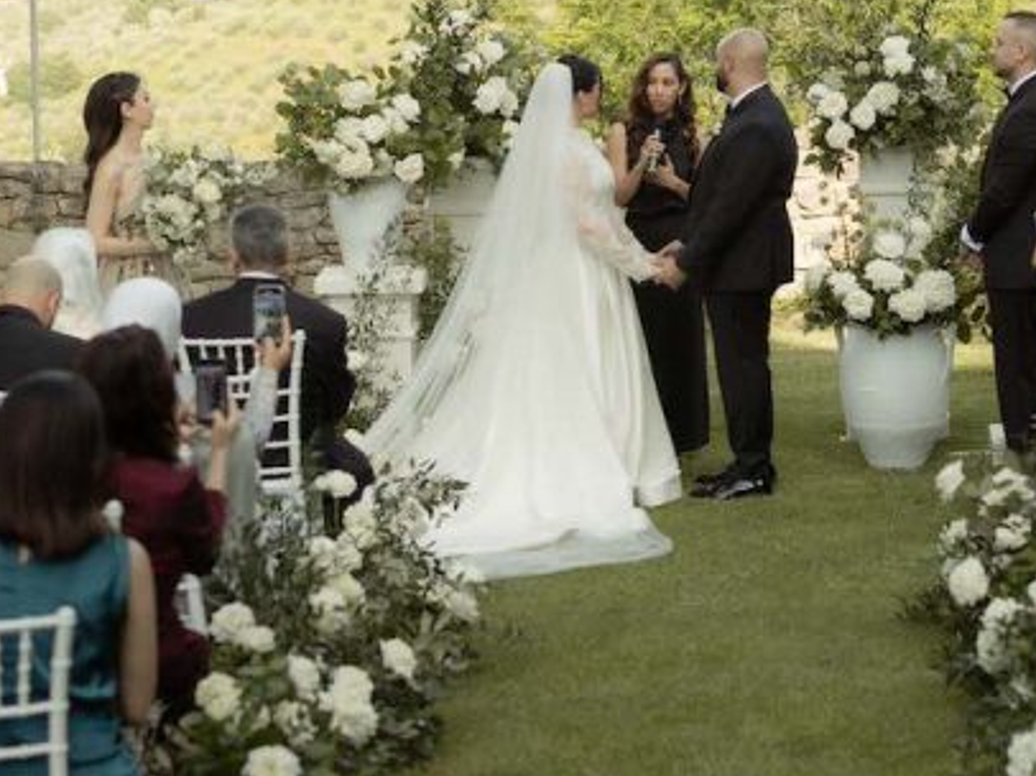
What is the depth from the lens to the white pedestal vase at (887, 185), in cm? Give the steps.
Edge pixels: (888, 148), (888, 223)
Real span parallel to the image plane ≈ 31.9 cm
Apparent span = 223 - 148 = 75 px
Focal length ≈ 2440 px
Distance = focal length · real span / apparent span = 2440 · 31.9 / 75 = 1037.8 cm
